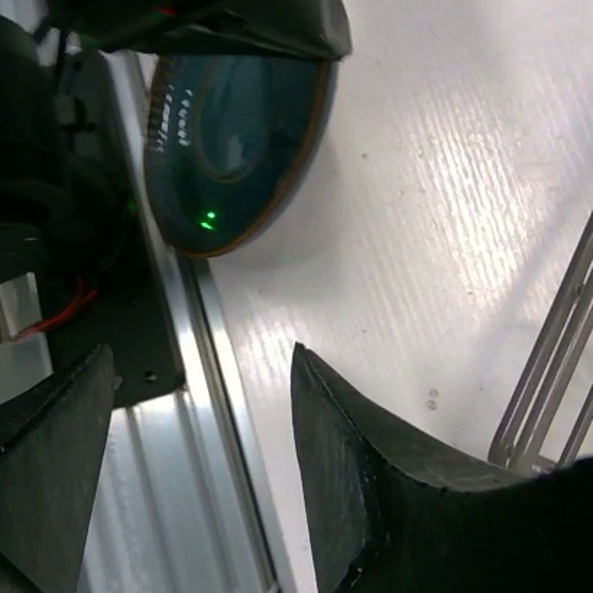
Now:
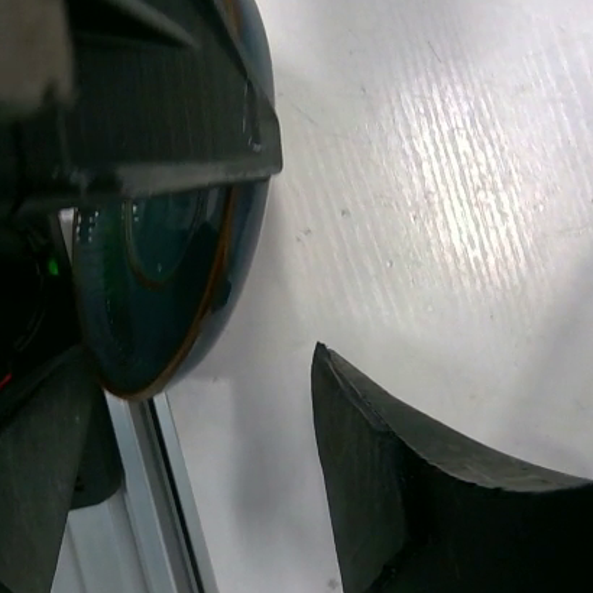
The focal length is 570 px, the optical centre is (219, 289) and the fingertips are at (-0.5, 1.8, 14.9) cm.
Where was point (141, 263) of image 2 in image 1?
[210, 164]
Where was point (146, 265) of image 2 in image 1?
[216, 164]
